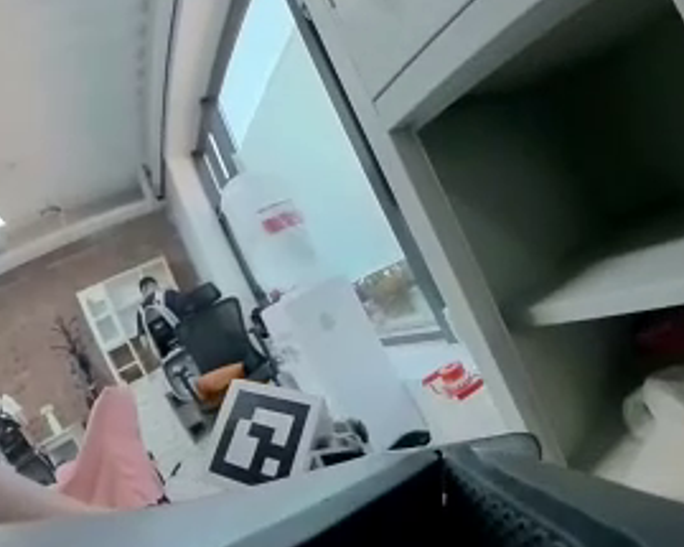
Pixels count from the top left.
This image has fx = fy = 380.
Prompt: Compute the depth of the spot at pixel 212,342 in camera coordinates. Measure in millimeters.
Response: 2865 mm from the camera.

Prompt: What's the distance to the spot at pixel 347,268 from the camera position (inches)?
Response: It's roughly 86.9 in from the lens.

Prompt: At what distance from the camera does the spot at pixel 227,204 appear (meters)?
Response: 1.462 m from the camera.

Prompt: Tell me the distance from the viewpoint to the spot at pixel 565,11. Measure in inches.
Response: 6.8 in or so.

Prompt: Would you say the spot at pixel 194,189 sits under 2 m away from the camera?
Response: Nope.

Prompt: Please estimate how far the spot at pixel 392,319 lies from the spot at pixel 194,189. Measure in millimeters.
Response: approx 2607 mm

